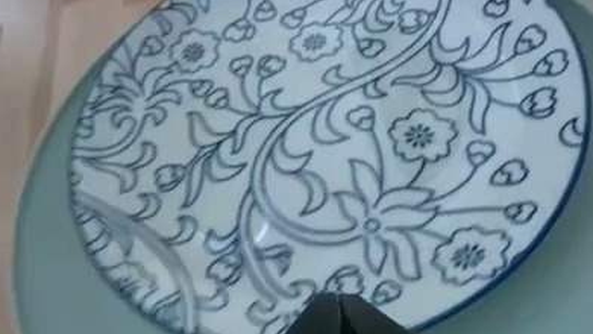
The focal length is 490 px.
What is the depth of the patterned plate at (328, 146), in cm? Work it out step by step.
Actual size ~ 21.0 cm
Edges: (72, 151), (583, 151)
Apparent size = 583 - 72 = 511 px
Depth = focal length * actual size / apparent size = 490 * 21.0 / 511 = 20.1 cm
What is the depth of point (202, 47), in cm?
24.7
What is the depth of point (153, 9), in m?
0.253
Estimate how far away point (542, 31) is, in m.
0.192
